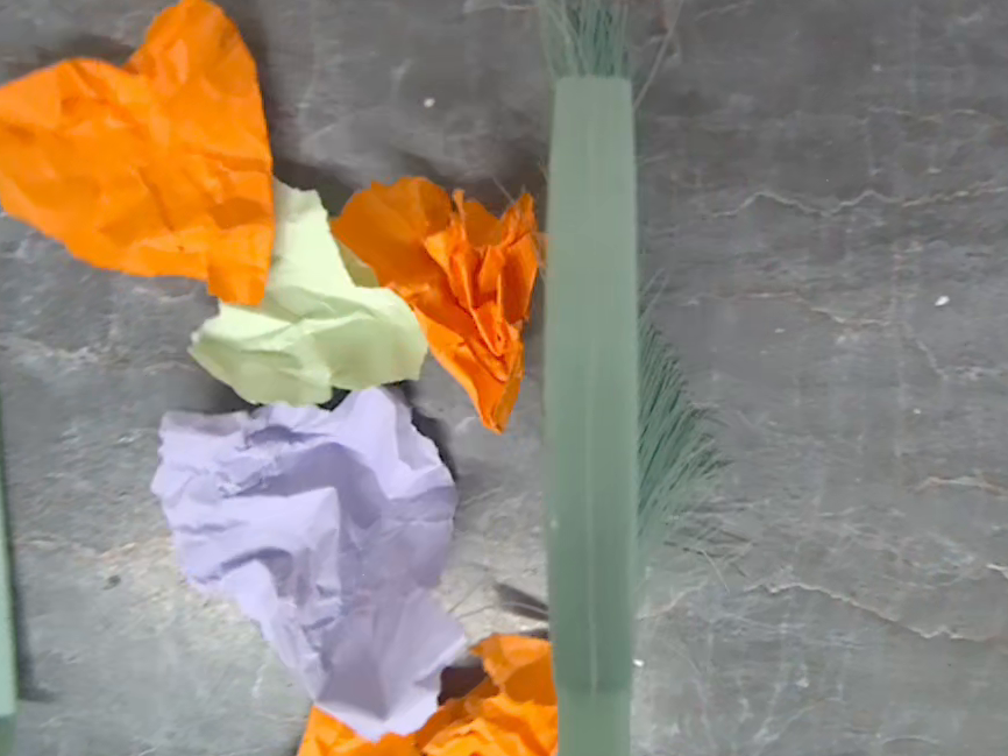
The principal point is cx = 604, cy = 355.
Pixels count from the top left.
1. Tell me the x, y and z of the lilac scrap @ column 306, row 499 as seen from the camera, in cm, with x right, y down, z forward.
(-6.9, 3.0, 19.2)
